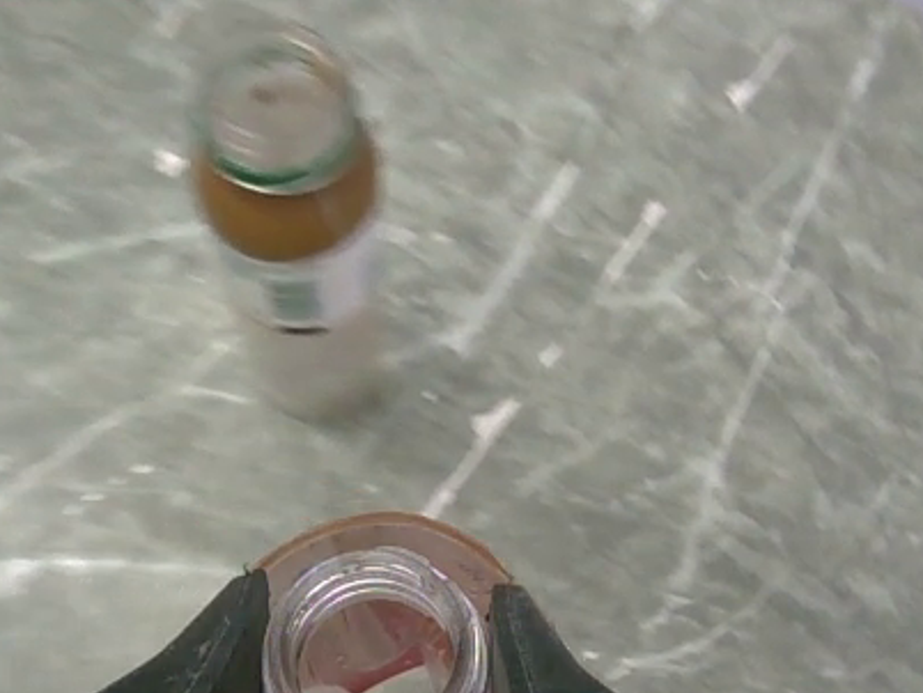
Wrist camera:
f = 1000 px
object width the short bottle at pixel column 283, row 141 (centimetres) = 4.6
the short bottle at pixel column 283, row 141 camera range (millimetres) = 249
